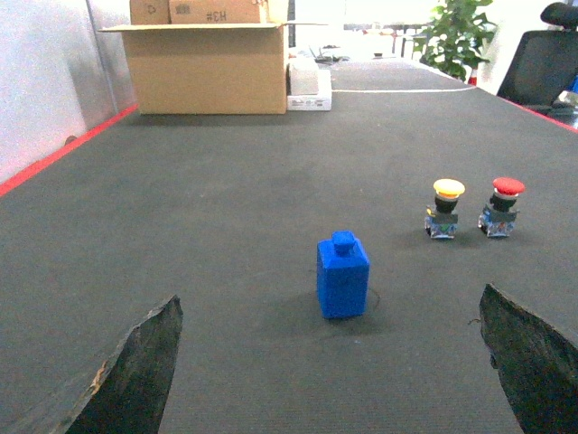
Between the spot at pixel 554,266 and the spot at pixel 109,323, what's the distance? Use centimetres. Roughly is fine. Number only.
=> 53
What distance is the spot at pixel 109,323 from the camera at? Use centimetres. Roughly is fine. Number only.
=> 39
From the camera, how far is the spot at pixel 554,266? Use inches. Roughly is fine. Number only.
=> 18
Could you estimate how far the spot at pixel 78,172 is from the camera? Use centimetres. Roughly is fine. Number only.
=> 76
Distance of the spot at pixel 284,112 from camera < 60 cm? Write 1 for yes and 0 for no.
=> 0
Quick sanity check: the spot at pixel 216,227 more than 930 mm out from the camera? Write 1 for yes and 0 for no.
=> 0
